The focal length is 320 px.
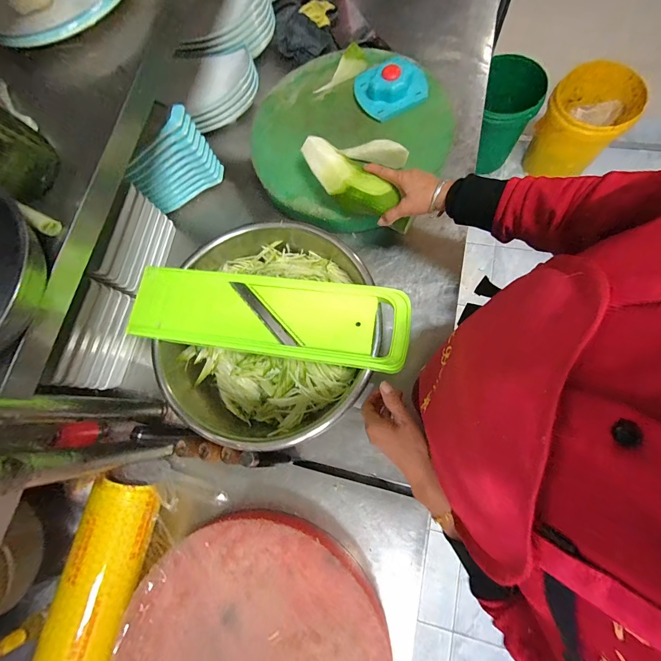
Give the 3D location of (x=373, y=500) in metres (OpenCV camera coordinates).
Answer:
(0.071, 0.281, 0.534)

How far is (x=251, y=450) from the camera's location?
1.549 ft

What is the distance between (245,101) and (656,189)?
76.5 centimetres

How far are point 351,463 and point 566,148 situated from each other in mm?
1409

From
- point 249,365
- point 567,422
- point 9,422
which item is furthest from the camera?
point 249,365

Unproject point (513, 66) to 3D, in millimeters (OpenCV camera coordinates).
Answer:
(666, -962, 1180)

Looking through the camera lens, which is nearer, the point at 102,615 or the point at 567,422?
the point at 567,422

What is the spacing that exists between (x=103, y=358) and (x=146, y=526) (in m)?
0.307

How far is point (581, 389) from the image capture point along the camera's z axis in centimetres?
18.3

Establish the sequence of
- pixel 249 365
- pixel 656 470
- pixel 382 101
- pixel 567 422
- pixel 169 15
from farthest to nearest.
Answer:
1. pixel 169 15
2. pixel 382 101
3. pixel 249 365
4. pixel 567 422
5. pixel 656 470

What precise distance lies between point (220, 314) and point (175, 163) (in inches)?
13.93

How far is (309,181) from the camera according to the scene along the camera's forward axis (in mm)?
649

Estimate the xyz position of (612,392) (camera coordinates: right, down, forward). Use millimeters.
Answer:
(149, 33, 171)

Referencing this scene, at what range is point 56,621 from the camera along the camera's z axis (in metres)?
0.450

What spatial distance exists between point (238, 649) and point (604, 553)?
532mm

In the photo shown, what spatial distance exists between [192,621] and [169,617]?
3.7cm

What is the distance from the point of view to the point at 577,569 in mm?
163

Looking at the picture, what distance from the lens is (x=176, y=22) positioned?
2.685 feet

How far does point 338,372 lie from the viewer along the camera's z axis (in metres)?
0.515

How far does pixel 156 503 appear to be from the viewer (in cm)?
51.9

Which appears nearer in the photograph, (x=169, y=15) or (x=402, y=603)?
(x=402, y=603)

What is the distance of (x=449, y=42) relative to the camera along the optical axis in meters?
0.741

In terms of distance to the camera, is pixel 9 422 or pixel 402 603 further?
pixel 402 603
